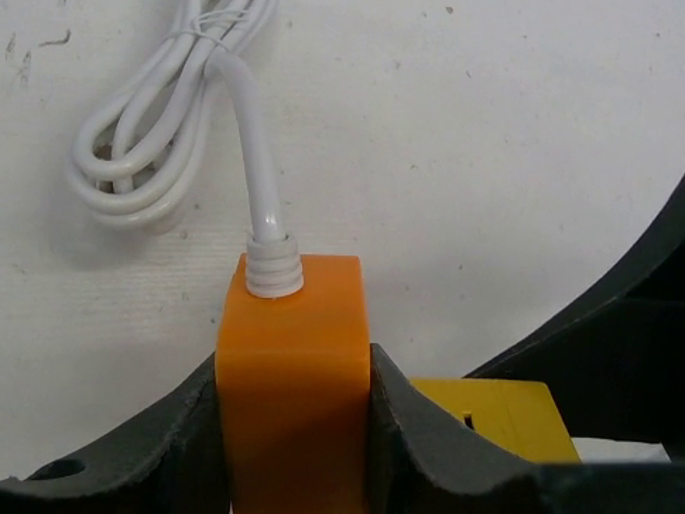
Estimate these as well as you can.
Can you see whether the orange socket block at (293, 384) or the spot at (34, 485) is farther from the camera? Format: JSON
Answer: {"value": "orange socket block at (293, 384)"}
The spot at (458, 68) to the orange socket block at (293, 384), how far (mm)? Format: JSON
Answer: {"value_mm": 324}
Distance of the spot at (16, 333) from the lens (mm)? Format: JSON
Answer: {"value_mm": 232}
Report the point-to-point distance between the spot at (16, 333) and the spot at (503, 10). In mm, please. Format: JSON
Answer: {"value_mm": 383}
